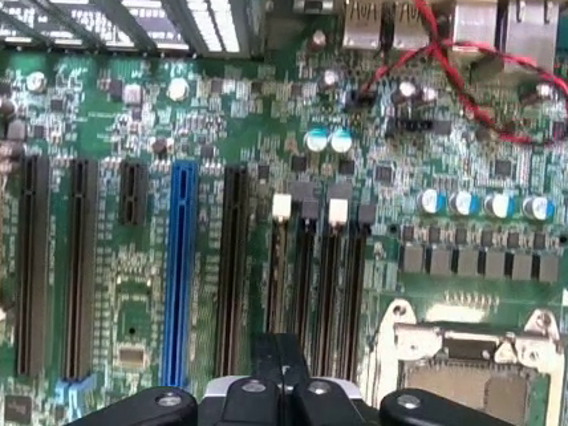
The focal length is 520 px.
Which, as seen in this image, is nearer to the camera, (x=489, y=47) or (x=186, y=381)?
(x=489, y=47)

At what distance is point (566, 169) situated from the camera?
21.3cm

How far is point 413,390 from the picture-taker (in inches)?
4.48

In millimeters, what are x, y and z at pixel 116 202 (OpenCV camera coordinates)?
(-68, -4, 207)

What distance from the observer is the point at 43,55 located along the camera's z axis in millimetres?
202

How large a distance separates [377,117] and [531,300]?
0.095 meters

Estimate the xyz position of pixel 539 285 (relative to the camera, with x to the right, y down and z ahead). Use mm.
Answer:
(100, 29, 216)

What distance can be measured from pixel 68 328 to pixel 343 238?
0.380 feet

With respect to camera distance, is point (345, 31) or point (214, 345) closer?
point (345, 31)

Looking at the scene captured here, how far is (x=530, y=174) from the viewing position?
0.698 feet

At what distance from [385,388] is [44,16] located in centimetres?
18.6

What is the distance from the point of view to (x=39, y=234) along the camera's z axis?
20.4cm

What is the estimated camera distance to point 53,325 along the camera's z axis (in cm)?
20.9

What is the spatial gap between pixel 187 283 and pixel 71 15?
10.7 cm

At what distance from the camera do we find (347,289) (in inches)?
8.30

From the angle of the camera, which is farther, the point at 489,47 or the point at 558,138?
the point at 558,138

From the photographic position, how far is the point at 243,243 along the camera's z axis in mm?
207

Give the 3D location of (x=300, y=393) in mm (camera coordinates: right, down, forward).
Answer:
(3, 39, 114)

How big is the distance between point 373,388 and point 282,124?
0.112 metres

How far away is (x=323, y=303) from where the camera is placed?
0.211m

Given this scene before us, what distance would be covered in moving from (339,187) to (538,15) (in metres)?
0.089
